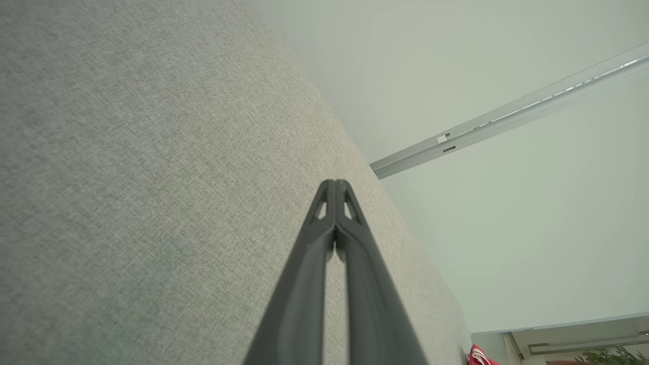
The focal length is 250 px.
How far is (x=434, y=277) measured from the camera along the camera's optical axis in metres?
0.526

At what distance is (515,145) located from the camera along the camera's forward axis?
647 millimetres

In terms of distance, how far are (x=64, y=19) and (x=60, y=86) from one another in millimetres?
47

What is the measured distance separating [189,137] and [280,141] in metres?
0.095

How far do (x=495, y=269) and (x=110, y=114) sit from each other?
111.8 cm

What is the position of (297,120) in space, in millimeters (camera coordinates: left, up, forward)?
(32, 63, 294)

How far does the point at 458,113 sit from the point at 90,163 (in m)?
0.721

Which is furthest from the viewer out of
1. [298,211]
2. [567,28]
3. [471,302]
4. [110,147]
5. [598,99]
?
[471,302]

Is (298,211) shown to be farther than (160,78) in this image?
Yes

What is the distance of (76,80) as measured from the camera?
126 mm

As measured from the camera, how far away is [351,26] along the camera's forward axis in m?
0.597

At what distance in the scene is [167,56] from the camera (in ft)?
0.584

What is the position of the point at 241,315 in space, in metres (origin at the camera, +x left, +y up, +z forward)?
(0.053, -0.090, 0.155)

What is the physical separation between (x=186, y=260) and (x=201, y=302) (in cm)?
2.6

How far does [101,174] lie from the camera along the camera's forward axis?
0.400ft

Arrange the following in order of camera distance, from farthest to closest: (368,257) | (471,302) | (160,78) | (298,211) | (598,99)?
(471,302) > (598,99) > (298,211) > (160,78) > (368,257)

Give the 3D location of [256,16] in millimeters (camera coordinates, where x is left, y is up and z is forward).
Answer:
(89, 207, 321)

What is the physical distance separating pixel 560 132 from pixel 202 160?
0.803 metres

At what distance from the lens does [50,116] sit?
0.113 metres

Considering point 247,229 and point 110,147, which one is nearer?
point 110,147

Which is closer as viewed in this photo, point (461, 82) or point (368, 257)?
point (368, 257)

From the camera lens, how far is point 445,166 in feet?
2.428

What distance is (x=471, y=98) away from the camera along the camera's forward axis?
617 millimetres
